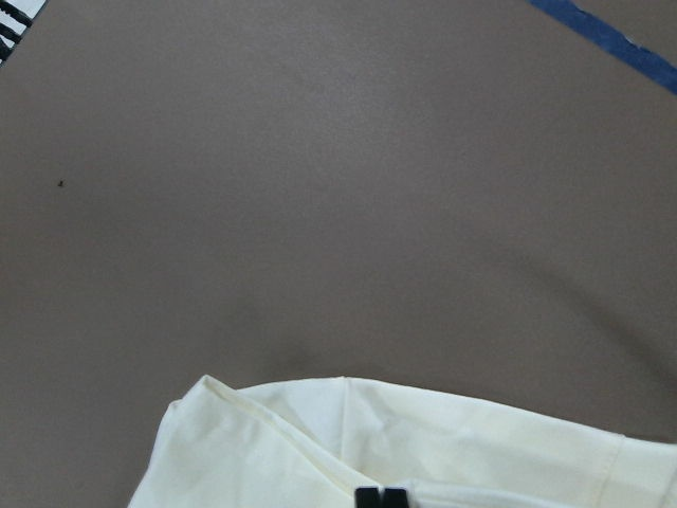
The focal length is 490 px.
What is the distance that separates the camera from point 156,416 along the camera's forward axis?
0.24 meters

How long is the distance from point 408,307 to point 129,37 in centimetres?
20.8

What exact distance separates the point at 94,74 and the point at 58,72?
0.02 metres

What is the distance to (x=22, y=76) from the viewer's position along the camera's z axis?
0.28 m

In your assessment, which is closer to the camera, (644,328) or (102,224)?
(644,328)

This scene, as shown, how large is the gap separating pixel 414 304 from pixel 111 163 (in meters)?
0.18

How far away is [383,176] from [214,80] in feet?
0.34

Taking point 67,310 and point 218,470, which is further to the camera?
point 67,310

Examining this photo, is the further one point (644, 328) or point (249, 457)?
point (249, 457)

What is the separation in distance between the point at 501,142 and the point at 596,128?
0.04 metres

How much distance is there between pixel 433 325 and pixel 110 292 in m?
0.17

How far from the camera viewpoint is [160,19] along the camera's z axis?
262mm

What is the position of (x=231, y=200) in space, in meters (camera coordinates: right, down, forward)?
(-0.054, -0.026, 0.244)

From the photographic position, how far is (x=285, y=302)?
232 mm

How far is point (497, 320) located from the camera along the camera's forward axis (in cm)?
21.1

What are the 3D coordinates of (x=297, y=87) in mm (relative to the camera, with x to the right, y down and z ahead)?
(-21, -81, 241)

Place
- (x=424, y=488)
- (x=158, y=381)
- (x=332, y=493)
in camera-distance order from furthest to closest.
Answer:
(x=158, y=381) → (x=332, y=493) → (x=424, y=488)

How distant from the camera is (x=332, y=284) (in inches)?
8.98

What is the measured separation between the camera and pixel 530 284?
0.21 m

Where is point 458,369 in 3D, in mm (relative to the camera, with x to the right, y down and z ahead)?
(52, 51, 212)

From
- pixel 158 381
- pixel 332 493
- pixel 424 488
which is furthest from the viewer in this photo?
pixel 158 381

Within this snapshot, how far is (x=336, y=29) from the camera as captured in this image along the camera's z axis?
0.785 ft

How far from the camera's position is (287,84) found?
243mm
